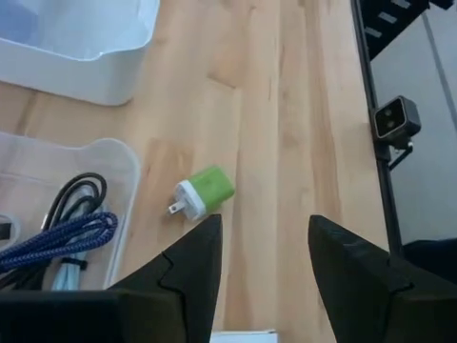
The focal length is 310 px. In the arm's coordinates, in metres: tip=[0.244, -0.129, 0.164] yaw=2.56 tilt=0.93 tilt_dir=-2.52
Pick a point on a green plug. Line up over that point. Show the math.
Green plug: at (203, 193)
Spot straight below the gripper: (164, 288)
Error right in the picture: about 0.015 m
Error up in the picture: about 0.067 m
Picture right, in the arm's axes = (cos(yaw), sin(yaw)) = (cos(2.56), sin(2.56)) = (-0.836, 0.549)
Picture up, in the arm's axes = (-sin(yaw), cos(yaw)) = (-0.549, -0.836)
Move = error right * picture right + error up * picture up = 0.015 * (-0.836, 0.549) + 0.067 * (-0.549, -0.836) = (-0.049, -0.048) m
Goal = tip + move = (0.244, -0.129) + (-0.049, -0.048) = (0.195, -0.177) m
Distance to move = sqrt((-0.049)^2 + (-0.048)^2) = 0.069 m
Already lined up (within 0.02 m)? 0.069 >= 0.02, so no
